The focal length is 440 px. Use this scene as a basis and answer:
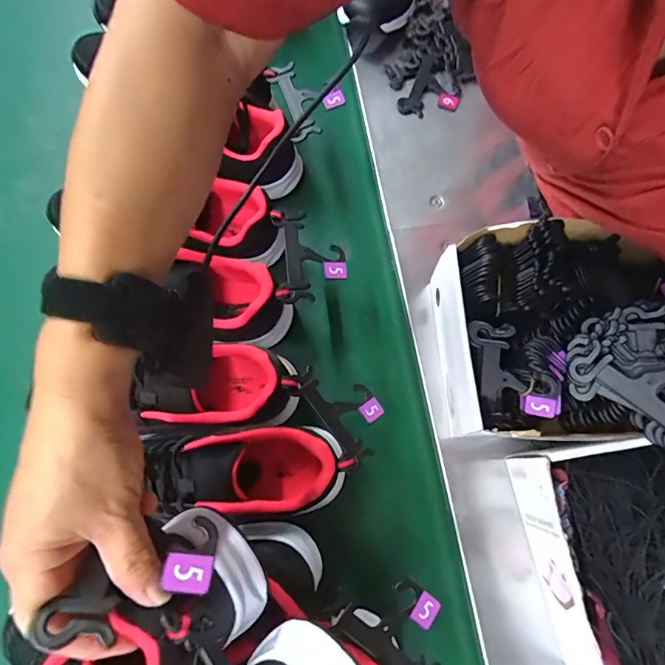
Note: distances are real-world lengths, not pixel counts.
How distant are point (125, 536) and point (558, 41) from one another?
0.316 meters

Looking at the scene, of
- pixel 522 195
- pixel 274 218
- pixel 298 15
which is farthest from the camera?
pixel 522 195

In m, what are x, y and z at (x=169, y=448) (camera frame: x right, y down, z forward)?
(-0.142, 0.101, 0.381)

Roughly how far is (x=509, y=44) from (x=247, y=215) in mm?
344

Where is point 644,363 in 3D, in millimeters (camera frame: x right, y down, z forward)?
(252, 25, 354)

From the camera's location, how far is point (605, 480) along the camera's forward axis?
0.378 m

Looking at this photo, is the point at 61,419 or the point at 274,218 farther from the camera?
the point at 274,218

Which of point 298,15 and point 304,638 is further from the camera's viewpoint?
point 304,638

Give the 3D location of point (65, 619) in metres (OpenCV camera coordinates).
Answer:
(-0.119, 0.128, 0.196)

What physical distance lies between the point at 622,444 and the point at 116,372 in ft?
1.247

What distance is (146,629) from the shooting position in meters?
0.209

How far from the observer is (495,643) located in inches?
18.85

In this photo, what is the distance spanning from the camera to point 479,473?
0.486 meters

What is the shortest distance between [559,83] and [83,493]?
0.308 m

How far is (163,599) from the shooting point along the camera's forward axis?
0.216 m

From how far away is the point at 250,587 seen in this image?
0.266 m

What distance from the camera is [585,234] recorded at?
0.432 metres

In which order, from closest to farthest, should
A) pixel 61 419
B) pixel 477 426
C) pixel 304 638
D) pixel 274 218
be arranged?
pixel 61 419, pixel 304 638, pixel 477 426, pixel 274 218

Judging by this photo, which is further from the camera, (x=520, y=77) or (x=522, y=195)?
(x=522, y=195)

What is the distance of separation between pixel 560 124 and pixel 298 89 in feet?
1.084

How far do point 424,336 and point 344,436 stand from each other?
0.563ft

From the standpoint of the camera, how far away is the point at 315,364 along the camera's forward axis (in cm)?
48.8

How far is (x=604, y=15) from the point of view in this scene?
0.191m
